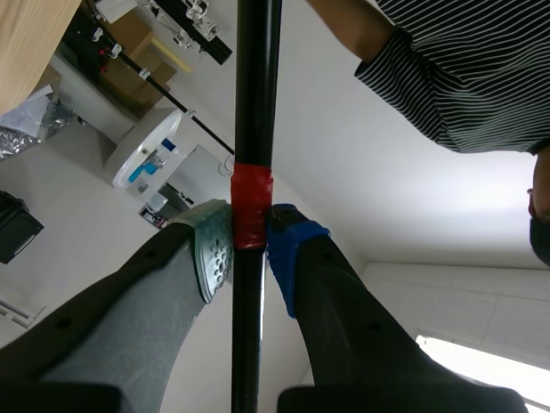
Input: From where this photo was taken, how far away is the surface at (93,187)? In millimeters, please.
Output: I'd say 2218 millimeters.
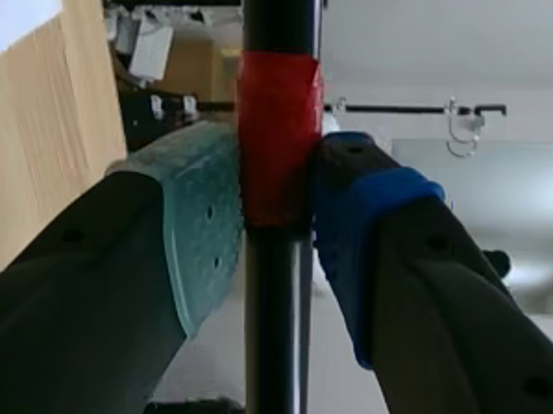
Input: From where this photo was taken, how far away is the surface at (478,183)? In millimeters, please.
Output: I'd say 2673 millimeters.
